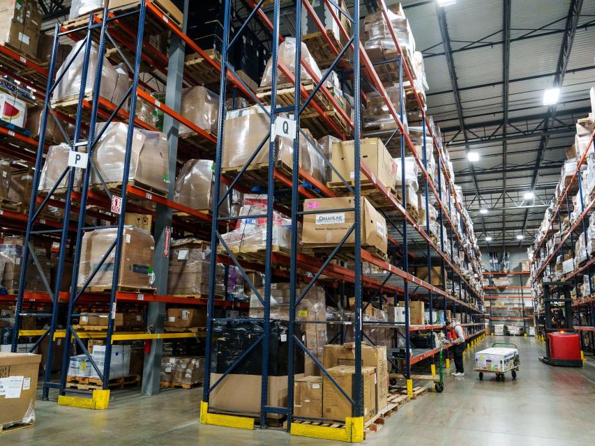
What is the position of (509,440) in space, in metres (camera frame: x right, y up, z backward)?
(2.18, -2.24, -4.52)

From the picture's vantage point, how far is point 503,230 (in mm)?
31495

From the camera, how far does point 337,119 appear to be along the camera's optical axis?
7.02 m

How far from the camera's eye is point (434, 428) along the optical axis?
5001 mm

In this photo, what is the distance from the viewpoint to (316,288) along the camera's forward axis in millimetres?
6199

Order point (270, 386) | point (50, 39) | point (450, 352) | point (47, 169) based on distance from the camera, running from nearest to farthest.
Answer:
point (270, 386) → point (47, 169) → point (50, 39) → point (450, 352)

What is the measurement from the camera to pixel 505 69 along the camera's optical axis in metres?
13.6

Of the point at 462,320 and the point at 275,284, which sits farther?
the point at 462,320

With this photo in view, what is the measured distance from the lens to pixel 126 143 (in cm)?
625

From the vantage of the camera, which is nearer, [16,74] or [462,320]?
[16,74]

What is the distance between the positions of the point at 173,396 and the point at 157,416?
1.45 metres

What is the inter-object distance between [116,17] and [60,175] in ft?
8.47

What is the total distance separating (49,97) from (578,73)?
1476cm

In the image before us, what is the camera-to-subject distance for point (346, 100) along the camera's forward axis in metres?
8.22

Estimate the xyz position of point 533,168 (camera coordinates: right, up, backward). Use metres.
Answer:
(11.46, 2.62, -21.26)

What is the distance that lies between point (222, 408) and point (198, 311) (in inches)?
113

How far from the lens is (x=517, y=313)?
33930 millimetres

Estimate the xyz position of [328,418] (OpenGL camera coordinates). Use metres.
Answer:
(0.31, -2.00, -4.53)

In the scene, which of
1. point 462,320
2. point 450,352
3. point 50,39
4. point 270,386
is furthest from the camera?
point 462,320

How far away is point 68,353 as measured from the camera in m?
6.03

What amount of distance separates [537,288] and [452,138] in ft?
45.2

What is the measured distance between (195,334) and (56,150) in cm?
362
